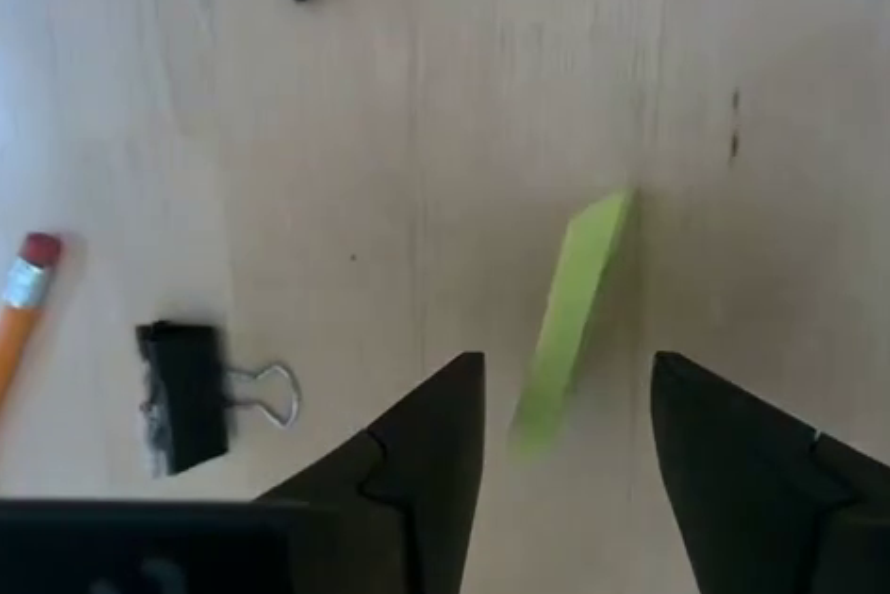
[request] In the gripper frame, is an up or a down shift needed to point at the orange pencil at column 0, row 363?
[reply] down
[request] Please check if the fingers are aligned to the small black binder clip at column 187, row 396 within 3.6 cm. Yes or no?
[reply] no
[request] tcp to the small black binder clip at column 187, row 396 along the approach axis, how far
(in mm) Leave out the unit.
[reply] 27
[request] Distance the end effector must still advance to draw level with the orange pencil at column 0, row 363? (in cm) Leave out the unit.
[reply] 4.8
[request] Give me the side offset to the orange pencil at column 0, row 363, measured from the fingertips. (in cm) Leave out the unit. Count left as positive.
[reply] 14.4
